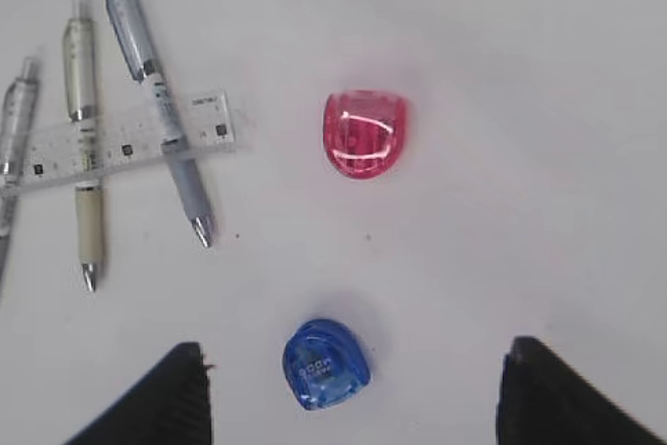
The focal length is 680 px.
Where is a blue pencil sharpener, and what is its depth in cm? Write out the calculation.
Pixel: (323, 361)
Edge pixels: (303, 324), (342, 400)
Size in pixels = √((342 - 303)² + (400 - 324)²) = 85 px
Real size ≈ 4.2 cm
Distance from the camera = focal length × real size / size in pixels = 680 × 4.2 / 85 = 33.6 cm
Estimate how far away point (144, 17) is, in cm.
33.9
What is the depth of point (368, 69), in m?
0.322
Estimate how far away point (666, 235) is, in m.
0.306
